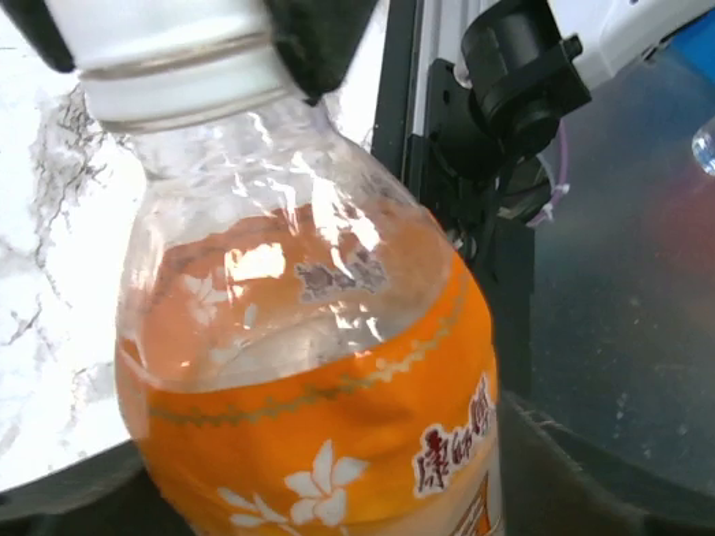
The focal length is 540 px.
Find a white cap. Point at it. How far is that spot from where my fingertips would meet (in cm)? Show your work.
Where the fingertips would meet: at (362, 402), depth: about 14.9 cm
White cap: at (110, 34), depth: about 5.3 cm
Ahead = object depth - fingertip depth = 5.3 - 14.9 = -9.6 cm
Right of the fingertips: about -2.1 cm
Down from the fingertips: about -4.9 cm
Total distance = sqrt(ahead^2 + right^2 + down^2) = sqrt((-9.6)^2 + (-2.1)^2 + (-4.9)^2) = 11.0 cm
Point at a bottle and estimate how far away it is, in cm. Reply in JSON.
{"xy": [306, 368], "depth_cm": 6.0}
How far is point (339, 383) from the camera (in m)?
0.06
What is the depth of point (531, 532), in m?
0.11
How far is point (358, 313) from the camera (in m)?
0.06
